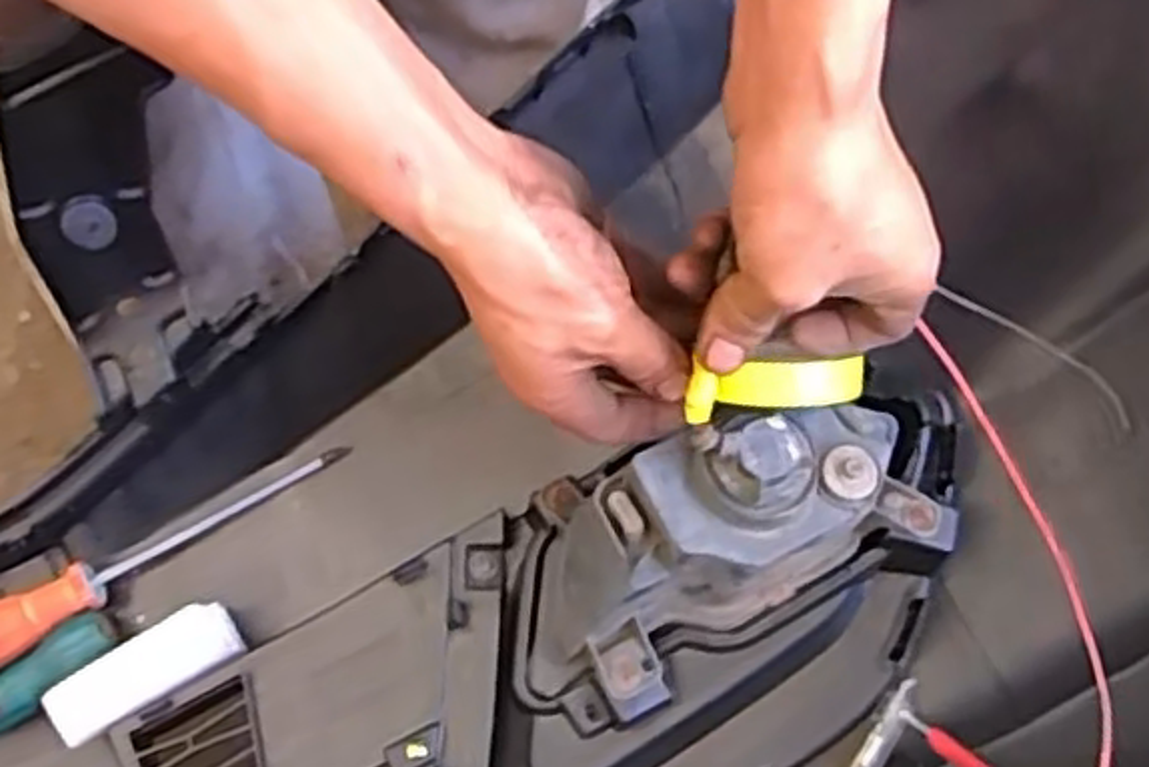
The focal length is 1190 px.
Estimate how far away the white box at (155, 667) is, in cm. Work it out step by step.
Edge pixels: (50, 723), (231, 620)
Physical size ~ 10.6 cm
Size in pixels = sqrt((231 - 50)**2 + (723 - 620)**2) = 208 px
Distance = focal length * physical size / size in pixels = 1190 * 10.6 / 208 = 60.6 cm
